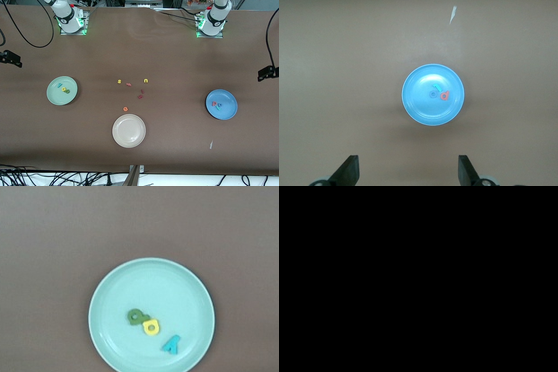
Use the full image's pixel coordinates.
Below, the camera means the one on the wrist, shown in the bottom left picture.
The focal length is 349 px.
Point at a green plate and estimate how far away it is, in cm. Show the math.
Pixel: (121, 348)
Endpoints: (88, 319), (214, 319)
Apparent size = 214 − 88 = 126 px
Physical size ≈ 20.0 cm
Distance from the camera = focal length × physical size / apparent size = 349 × 20.0 / 126 = 55.4 cm
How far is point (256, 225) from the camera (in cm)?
54.3
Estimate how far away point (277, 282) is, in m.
0.56
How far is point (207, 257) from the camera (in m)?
0.55
